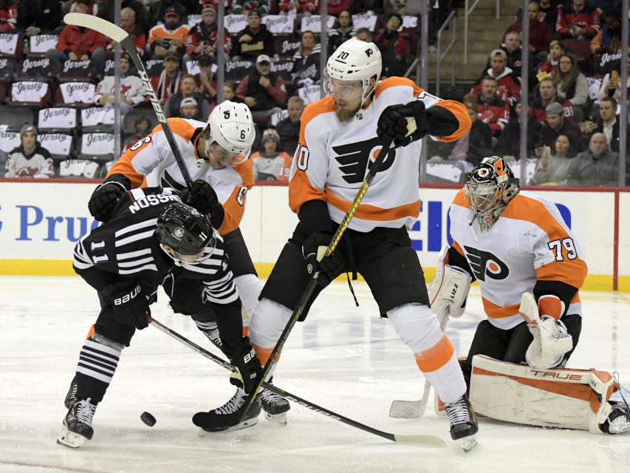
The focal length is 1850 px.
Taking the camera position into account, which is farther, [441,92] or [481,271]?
[441,92]

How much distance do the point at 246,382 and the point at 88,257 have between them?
26.0 inches

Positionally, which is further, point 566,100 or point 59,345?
point 566,100

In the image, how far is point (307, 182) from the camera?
5.83 meters

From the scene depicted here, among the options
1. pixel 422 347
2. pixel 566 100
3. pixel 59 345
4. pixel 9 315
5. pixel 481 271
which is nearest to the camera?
pixel 422 347

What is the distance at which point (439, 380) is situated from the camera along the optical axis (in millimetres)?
5674

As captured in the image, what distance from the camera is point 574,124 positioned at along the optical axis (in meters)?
14.5

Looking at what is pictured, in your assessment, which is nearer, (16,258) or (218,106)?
(218,106)

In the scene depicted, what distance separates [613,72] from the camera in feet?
48.0

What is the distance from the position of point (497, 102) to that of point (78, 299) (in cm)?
432

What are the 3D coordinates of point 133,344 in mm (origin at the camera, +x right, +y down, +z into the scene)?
(-897, 534, 9154)

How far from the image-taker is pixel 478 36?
51.4 feet

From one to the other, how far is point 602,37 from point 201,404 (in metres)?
8.79

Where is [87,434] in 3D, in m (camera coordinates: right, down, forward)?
(-0.68, 0.59, 5.54)

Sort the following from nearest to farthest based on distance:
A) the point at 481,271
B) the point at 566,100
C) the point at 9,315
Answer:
the point at 481,271
the point at 9,315
the point at 566,100

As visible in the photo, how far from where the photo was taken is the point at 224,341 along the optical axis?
19.3 ft

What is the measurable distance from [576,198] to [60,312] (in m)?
4.72

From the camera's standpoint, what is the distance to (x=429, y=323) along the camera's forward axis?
5580 millimetres

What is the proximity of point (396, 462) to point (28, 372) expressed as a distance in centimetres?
281

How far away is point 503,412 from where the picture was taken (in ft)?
21.0

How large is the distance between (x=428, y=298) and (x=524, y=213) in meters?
0.94

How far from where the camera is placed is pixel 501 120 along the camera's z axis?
14.8 meters

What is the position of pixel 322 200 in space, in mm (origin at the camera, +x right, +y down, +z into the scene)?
(23, -113, 5836)
